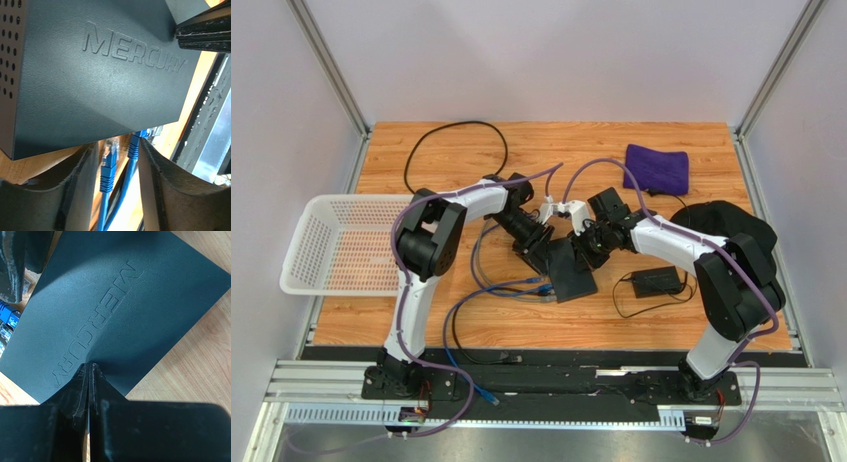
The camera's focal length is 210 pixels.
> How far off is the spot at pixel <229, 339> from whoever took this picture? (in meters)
0.153 meters
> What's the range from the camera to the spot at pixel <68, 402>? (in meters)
0.080 meters
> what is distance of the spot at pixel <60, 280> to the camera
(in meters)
0.135 meters
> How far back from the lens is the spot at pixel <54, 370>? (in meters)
0.157 meters
